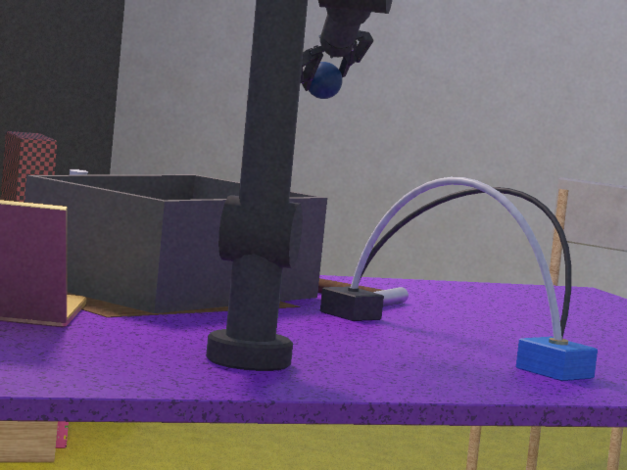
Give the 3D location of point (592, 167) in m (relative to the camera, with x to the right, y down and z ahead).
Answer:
(0.965, -0.232, 6.004)

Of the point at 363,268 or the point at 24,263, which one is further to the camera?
the point at 363,268

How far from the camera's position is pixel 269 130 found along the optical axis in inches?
87.82

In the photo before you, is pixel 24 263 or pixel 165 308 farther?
pixel 165 308

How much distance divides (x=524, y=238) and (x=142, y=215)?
3685 mm

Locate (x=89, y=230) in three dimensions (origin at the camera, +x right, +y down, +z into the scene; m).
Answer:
(-0.346, -0.007, 2.678)

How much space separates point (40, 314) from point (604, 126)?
385.9 centimetres

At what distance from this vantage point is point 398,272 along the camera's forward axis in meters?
6.432

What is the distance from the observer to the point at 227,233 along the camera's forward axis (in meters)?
2.248

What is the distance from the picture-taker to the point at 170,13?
22.738 ft

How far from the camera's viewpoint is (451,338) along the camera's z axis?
265.6 cm

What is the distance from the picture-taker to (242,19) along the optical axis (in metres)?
6.749

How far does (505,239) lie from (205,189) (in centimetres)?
326.8

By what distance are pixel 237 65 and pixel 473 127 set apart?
1059mm

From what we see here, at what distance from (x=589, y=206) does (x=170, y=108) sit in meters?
2.668

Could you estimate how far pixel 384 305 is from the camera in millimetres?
2888

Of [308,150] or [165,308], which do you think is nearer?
[165,308]

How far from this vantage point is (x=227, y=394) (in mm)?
2096

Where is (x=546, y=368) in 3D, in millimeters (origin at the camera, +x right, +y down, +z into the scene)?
(324, 186, 2416)

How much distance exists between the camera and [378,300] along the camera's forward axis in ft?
9.018

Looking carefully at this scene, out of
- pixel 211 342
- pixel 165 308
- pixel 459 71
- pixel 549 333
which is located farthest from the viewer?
pixel 459 71

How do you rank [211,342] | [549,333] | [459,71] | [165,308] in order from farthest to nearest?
[459,71]
[549,333]
[165,308]
[211,342]

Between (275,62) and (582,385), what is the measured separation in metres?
0.620
